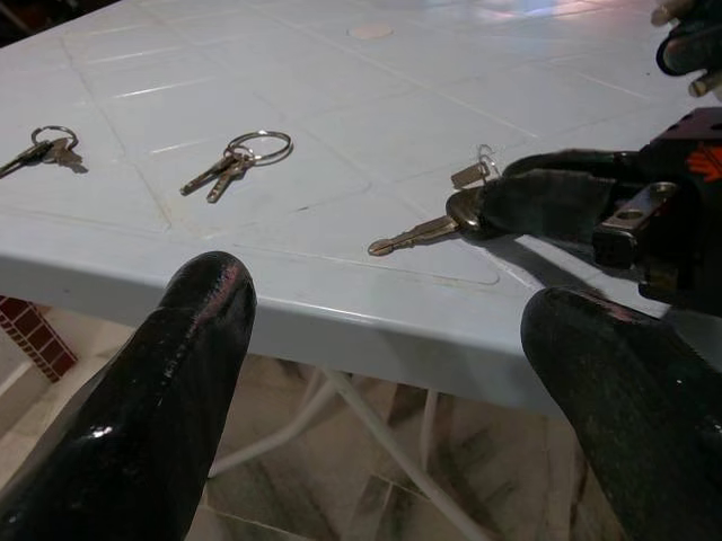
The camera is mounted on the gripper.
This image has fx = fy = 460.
How far is the spot at pixel (86,239) from the spot at pixel (135,486), in centimeters? Tell me briefly.
~22.6cm
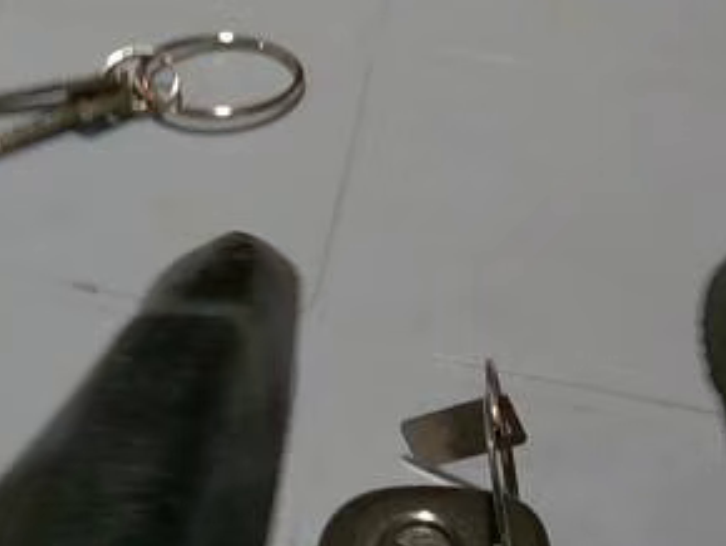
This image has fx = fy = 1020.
How far is the spot at pixel (612,284) from the spot at pixel (677,108), in centimeters? Tell me briefly.
~7.2cm
